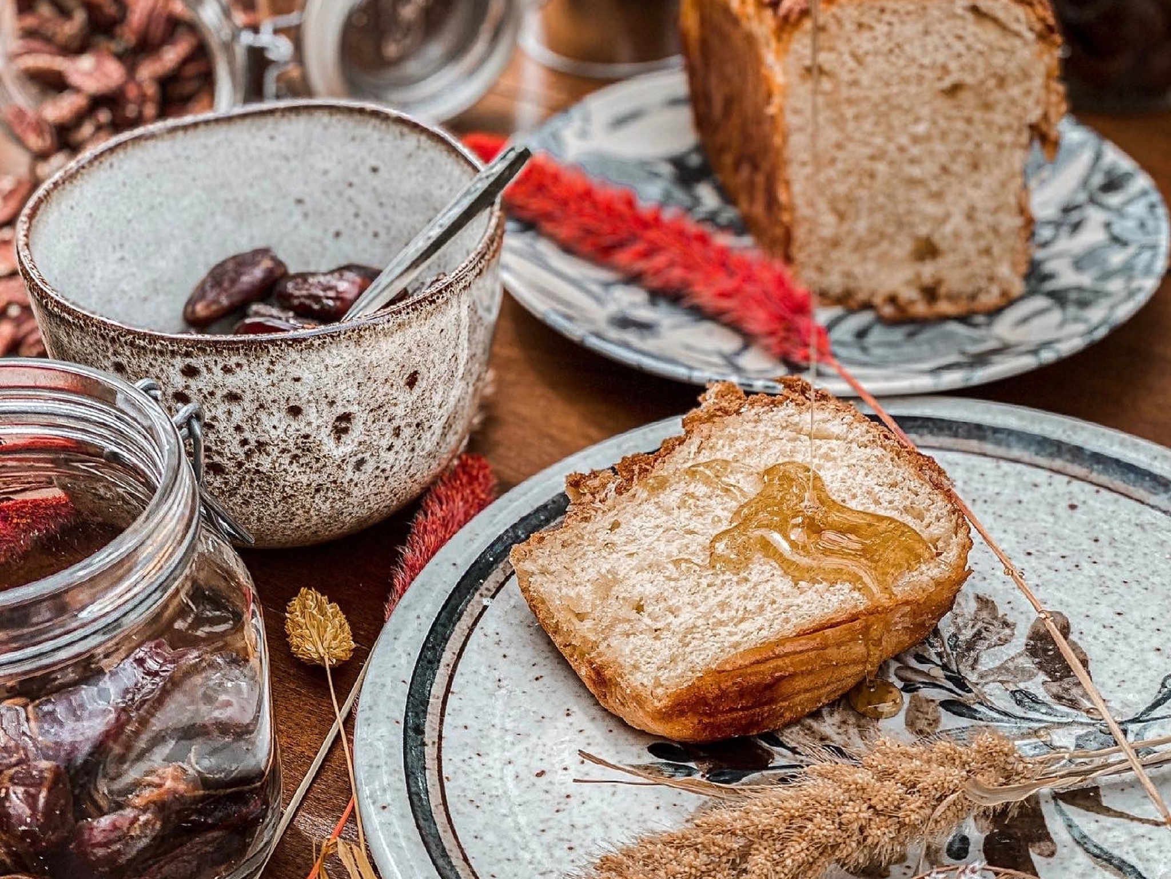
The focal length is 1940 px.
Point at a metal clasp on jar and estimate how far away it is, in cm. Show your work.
Pixel: (196, 437)
Endpoints: (152, 379), (238, 542)
Span in pixels = √((238 − 152)² + (542 − 379)²) = 184 px
Real span ≈ 4.2 cm
Distance = focal length × real span ÷ span in pixels = 1940 × 4.2 ÷ 184 = 44.3 cm
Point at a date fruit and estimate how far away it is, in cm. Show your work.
Pixel: (325, 290)
Endpoints: (277, 300), (377, 276)
Span in pixels = √((377 − 277)² + (300 − 276)²) = 103 px
Real span ≈ 2.7 cm
Distance = focal length × real span ÷ span in pixels = 1940 × 2.7 ÷ 103 = 50.9 cm
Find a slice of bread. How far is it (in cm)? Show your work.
Pixel: (751, 607)
Endpoints: (547, 628), (955, 505)
Span in pixels = √((955 − 547)² + (628 − 505)²) = 426 px
Real span ≈ 10.0 cm
Distance = focal length × real span ÷ span in pixels = 1940 × 10.0 ÷ 426 = 45.5 cm
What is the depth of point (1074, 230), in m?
0.64
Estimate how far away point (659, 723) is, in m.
0.43
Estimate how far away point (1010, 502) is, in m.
0.49
